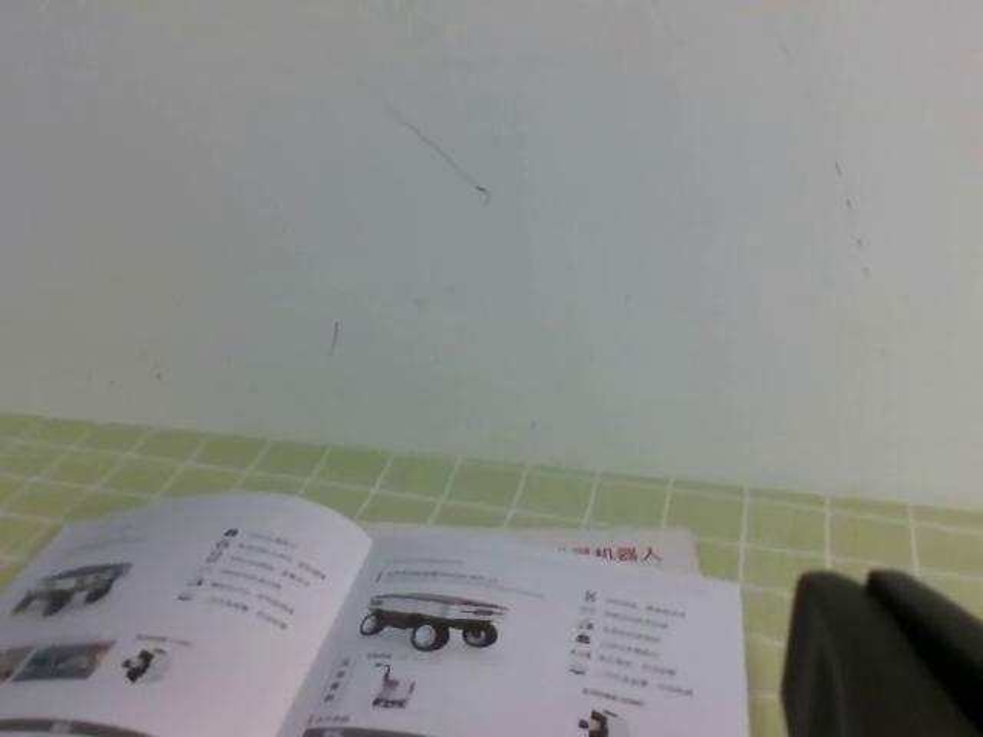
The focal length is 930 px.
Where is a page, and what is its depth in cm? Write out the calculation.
Position in the image: (486, 637)
Edges: (329, 637), (742, 637)
Size in the image = 742 − 329 = 413 px
Physical size ≈ 21.5 cm
Depth = focal length × physical size / size in the image = 930 × 21.5 / 413 = 48.4 cm
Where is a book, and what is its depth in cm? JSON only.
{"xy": [234, 613], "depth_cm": 49.1}
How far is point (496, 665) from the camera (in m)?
0.466
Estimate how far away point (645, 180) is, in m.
0.536
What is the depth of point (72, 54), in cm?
57.3
